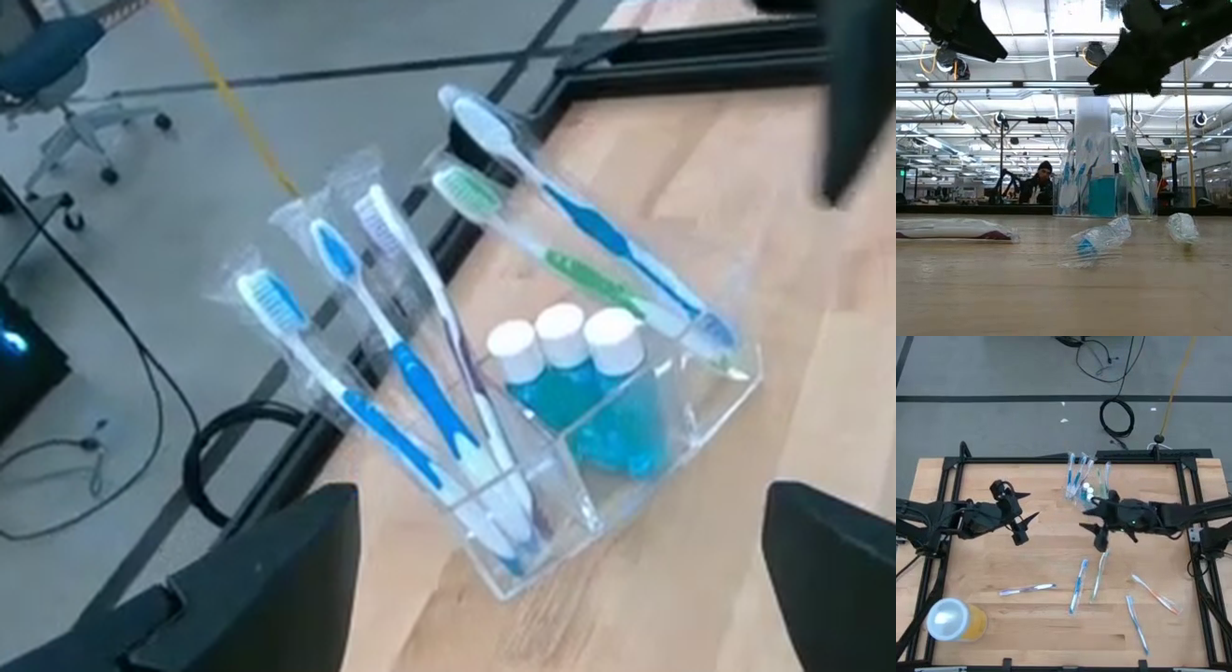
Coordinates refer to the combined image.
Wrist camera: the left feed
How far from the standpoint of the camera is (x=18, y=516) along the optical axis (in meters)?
1.988

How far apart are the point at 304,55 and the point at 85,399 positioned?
1954 millimetres

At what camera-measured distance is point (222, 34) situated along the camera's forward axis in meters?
4.213

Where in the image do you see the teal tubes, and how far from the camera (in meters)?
[580,362], 0.359 meters

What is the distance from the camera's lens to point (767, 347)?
0.426 metres

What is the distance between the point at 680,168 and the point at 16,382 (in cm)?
225.2

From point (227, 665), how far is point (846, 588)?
0.063 metres

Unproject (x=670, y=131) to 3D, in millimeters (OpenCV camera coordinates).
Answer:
(169, -155, 608)

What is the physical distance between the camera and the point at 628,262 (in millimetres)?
354

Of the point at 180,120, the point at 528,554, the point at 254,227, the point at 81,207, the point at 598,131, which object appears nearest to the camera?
the point at 528,554

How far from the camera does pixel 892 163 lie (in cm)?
49.2

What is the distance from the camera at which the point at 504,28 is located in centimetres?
301.9

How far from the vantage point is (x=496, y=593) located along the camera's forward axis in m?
0.378

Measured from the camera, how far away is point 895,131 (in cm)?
51.2

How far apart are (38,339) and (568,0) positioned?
7.000ft

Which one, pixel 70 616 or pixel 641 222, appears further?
pixel 70 616

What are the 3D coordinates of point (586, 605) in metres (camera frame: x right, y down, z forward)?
(0.063, 0.123, 0.358)

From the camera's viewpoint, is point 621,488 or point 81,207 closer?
point 621,488
